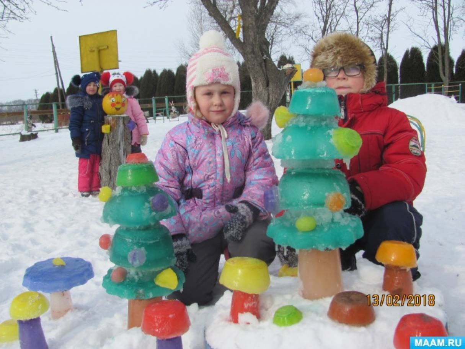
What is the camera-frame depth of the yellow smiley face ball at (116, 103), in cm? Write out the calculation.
Edge pixels: (101, 103), (128, 103)
Real size across the view ≈ 34.3 cm
Size in the image = 128 - 101 = 27 px
Focal length ≈ 420 px
Depth = focal length * real size / size in the image = 420 * 34.3 / 27 = 533.6 cm
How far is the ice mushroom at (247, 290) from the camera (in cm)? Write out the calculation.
Edge pixels: (237, 257), (237, 323)
Real size across the view ≈ 25.6 cm
Size in the image = 323 - 257 = 66 px
Depth = focal length * real size / size in the image = 420 * 25.6 / 66 = 162.9 cm
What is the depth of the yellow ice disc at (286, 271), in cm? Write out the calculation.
Edge pixels: (278, 270), (297, 270)
Real size across the view ≈ 10.5 cm
Size in the image = 297 - 278 = 19 px
Depth = focal length * real size / size in the image = 420 * 10.5 / 19 = 232.1 cm
